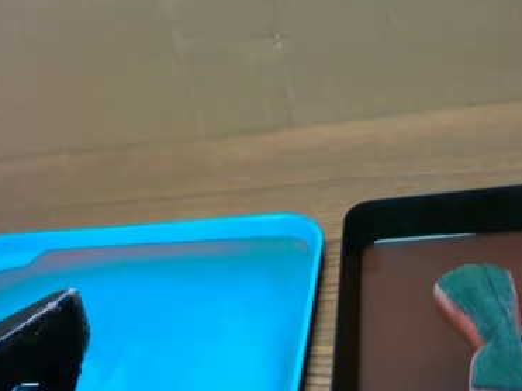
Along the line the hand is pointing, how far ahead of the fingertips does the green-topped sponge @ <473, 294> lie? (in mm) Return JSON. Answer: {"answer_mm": 149}
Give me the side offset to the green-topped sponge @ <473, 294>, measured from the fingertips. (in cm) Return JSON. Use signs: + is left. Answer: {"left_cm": -11}
